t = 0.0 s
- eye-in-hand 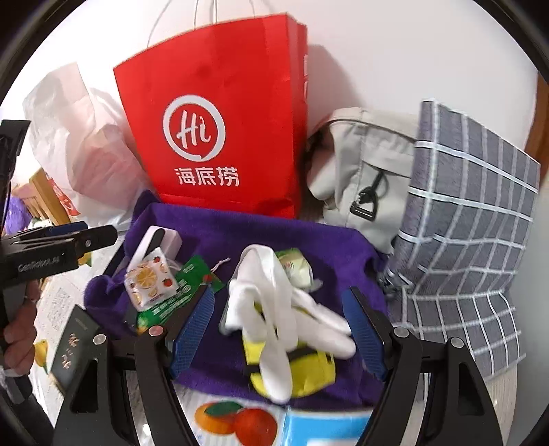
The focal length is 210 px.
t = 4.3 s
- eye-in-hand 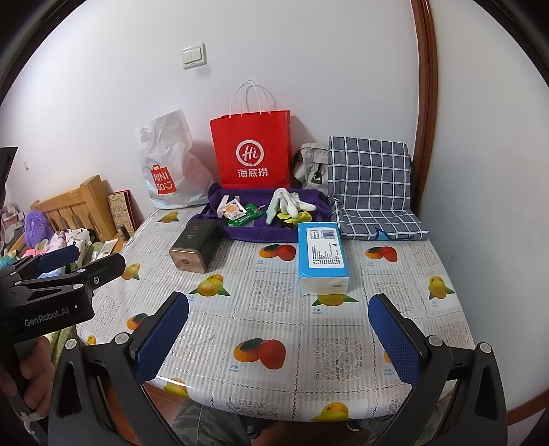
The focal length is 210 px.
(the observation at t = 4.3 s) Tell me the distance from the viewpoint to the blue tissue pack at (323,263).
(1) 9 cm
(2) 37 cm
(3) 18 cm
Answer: 2
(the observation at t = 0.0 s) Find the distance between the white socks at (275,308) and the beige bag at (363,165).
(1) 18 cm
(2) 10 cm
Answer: 1
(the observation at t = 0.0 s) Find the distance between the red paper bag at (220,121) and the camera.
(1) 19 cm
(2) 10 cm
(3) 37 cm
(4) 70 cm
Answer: 1
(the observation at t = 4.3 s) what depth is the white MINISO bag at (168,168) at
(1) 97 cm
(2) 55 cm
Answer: 2
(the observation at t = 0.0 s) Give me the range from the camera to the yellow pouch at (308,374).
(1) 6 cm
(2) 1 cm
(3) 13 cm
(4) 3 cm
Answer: 3
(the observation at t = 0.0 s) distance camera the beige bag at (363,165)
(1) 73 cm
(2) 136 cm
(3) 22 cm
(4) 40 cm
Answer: 3
